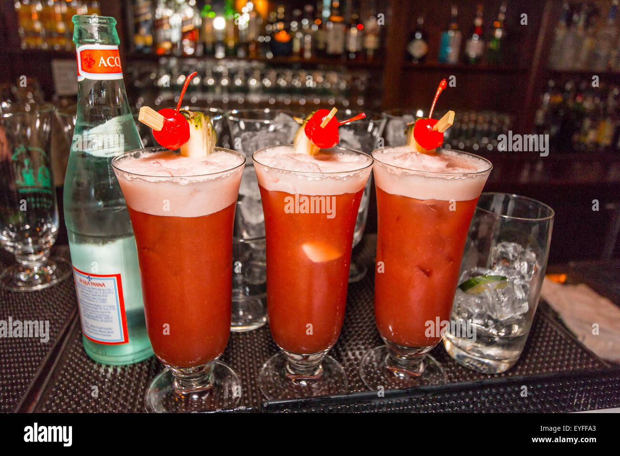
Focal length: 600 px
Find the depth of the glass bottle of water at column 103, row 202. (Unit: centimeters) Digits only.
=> 47
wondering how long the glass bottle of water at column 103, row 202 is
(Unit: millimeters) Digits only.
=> 268
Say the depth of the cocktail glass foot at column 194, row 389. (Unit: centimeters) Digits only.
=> 46
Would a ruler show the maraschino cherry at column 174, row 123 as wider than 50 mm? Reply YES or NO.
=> NO.
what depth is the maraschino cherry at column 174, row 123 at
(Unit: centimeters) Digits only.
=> 40
